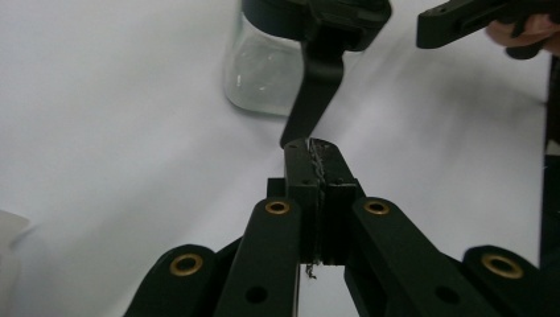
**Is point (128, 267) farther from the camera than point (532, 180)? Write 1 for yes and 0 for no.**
0

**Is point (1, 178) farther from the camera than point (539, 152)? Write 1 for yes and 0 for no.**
0

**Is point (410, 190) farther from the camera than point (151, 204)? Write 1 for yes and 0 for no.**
1

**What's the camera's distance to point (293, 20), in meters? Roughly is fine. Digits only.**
0.14

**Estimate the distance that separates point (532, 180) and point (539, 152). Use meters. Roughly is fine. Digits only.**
0.04

